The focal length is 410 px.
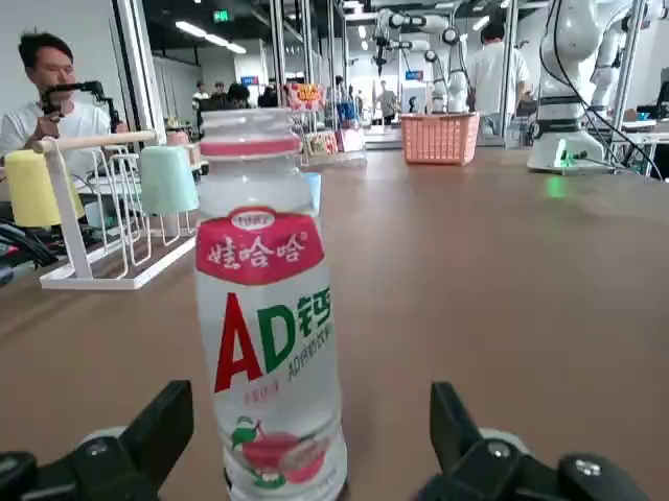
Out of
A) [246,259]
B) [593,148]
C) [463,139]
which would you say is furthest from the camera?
[463,139]

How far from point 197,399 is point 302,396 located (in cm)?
15.5

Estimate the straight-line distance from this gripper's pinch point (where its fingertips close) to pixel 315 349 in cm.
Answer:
2.3

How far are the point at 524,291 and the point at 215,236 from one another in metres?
0.384

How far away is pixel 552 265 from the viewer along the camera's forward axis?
50.8 cm

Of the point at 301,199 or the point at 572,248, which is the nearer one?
the point at 301,199

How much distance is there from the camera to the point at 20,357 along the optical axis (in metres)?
0.363

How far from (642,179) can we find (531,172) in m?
0.265

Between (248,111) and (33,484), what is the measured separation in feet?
0.409

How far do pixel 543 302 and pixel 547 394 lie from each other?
0.501 feet

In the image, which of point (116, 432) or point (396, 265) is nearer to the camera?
point (116, 432)

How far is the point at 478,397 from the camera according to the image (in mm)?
286

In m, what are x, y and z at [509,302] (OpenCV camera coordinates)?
(0.179, 0.048, 0.419)

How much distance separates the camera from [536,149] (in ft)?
3.954

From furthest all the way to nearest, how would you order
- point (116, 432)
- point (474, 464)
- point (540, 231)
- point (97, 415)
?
1. point (540, 231)
2. point (97, 415)
3. point (116, 432)
4. point (474, 464)

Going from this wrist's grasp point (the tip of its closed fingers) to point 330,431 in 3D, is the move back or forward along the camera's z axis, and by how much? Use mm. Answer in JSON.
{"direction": "forward", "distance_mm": 43}

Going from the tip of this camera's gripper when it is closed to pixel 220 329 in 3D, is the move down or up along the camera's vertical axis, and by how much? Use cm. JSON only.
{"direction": "up", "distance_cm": 2.1}

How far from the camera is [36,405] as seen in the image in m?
0.300

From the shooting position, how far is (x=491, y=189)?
97.5 cm

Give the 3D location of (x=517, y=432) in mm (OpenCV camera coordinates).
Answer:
(114, 111, 253)

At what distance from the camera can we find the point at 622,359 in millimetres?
318

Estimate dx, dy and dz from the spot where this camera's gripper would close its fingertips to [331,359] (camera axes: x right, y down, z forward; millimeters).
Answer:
(6, -2, 34)

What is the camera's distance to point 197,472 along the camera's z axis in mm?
237

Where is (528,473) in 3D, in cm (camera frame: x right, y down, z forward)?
(4.4, 5.0, 9.2)

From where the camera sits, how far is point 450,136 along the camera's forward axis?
4.578ft

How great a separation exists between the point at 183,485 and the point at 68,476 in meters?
0.165

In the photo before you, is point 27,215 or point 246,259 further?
point 27,215
